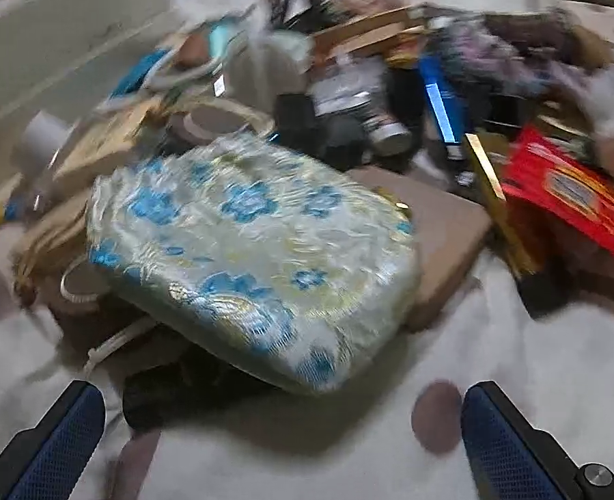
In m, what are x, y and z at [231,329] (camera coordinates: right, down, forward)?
(-0.018, 0.019, 0.101)

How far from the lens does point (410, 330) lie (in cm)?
13.4

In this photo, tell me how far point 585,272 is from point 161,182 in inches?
6.57

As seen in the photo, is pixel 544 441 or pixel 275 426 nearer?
pixel 544 441

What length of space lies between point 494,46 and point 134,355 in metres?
0.230

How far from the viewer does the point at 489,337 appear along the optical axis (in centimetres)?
12.6

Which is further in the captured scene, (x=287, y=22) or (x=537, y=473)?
(x=287, y=22)

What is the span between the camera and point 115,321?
132 millimetres

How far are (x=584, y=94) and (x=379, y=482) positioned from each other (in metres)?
0.212

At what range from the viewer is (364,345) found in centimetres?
10.2

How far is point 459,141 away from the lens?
0.615 feet

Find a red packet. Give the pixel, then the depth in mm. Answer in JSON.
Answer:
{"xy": [569, 198], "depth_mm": 135}

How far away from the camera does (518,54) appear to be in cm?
21.8

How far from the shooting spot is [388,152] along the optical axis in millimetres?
205

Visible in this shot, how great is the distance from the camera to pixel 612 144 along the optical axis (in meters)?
0.154

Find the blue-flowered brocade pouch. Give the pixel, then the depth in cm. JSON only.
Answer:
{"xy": [252, 249], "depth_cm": 12.1}

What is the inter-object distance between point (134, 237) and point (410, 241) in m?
0.083

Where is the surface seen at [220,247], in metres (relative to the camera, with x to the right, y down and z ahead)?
(-0.025, -0.001, 0.120)

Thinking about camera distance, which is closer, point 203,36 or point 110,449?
point 110,449
